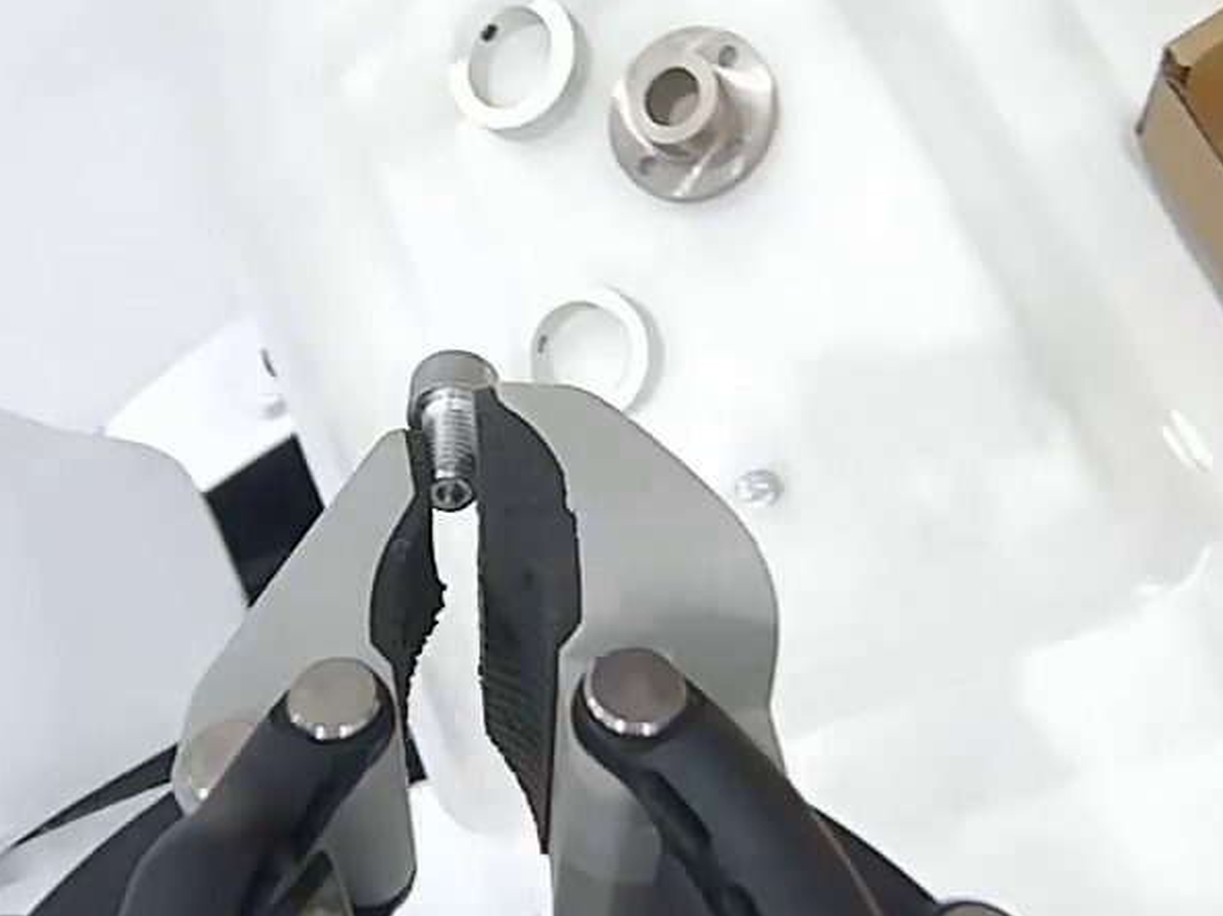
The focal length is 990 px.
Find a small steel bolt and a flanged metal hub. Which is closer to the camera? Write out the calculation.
Small steel bolt: pixel (449, 410), depth ≈ 12.9 cm
Flanged metal hub: pixel (690, 116), depth ≈ 30.5 cm
Comparison: 12.9 < 30.5
Closer: small steel bolt
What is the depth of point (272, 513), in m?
0.853
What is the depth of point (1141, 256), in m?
0.271
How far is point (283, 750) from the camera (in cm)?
8.4
